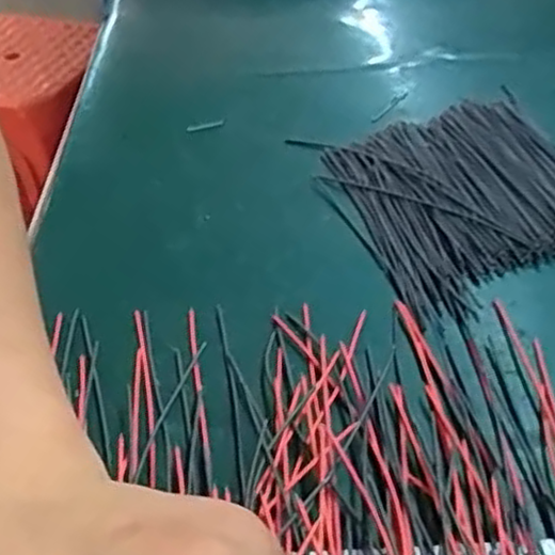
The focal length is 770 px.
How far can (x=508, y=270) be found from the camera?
1.091 ft

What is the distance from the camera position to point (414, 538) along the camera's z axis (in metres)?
0.232

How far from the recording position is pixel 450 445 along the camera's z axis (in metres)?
0.256

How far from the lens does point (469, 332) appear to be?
30.3cm

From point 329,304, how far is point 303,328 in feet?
0.058

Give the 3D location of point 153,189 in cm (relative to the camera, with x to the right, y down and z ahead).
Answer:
(-6.2, -4.4, 39.5)

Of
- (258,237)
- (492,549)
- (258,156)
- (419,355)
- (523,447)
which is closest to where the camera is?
(492,549)

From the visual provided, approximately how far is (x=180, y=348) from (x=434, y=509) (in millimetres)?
117

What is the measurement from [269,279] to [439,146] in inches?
5.19

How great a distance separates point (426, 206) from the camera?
36.3 centimetres

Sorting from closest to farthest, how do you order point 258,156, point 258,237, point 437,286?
1. point 437,286
2. point 258,237
3. point 258,156

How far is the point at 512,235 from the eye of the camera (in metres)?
0.340

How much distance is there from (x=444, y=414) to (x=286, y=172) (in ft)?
0.584

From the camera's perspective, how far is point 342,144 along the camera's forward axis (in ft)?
1.372

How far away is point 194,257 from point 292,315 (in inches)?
2.49

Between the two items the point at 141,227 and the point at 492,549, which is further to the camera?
the point at 141,227

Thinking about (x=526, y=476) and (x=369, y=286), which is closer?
(x=526, y=476)

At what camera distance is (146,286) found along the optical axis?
1.123 feet

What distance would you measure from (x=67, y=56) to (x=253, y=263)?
3.443 ft

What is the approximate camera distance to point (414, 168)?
1.274 feet

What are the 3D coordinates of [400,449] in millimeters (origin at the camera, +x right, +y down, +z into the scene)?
(41, 58, 256)

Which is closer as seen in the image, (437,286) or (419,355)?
(419,355)

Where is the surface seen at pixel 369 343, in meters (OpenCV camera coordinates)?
(0.036, 0.026, 0.300)
